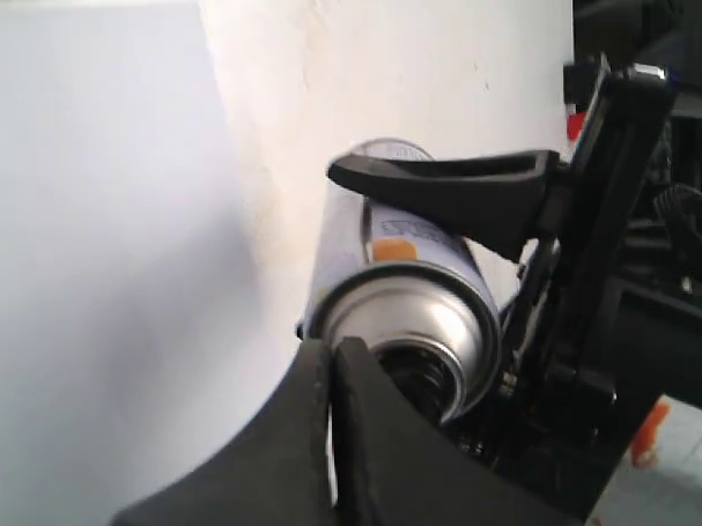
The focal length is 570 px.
What's the approach-axis offset to the spray can from the fingertips? No need to be exact. Say it as you would aloud.
five centimetres
Sideways distance, fingertips to the spray can? No need to be exact. Say it as you would aloud.
two centimetres right
